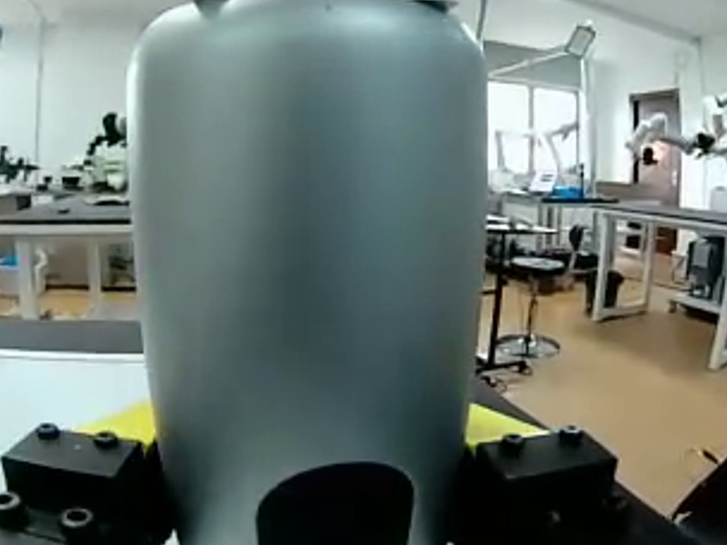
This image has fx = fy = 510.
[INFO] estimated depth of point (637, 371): 7.4 feet.
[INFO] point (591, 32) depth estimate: 12.1 feet.
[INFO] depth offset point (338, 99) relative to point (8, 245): -10.0 feet.
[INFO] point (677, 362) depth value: 7.6 feet.
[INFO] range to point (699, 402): 6.1 feet.
